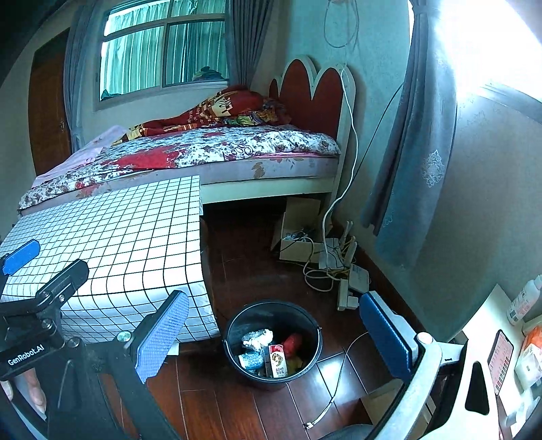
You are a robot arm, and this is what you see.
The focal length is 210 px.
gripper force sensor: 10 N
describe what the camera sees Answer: A bedroom with a bed covered in patterned bedding, blue-grey curtains, cables in the corner and a black tub of trash on a dark tiled floor, with gripper parts showing at the edges.
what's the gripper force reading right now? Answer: The gripper force reads 10 N.
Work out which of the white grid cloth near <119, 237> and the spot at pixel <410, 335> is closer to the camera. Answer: the spot at pixel <410, 335>
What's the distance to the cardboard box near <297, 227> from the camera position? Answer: 1.190 meters
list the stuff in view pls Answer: A bed, bedding, a checked cloth, curtains, windows, a door, cables, a cardboard box, a black tub with trash, a white table with a bottle on it, and gripper parts.
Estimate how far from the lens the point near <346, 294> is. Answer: 0.793 meters
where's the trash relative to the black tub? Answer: The trash is inside the black tub, which sits on the floor.
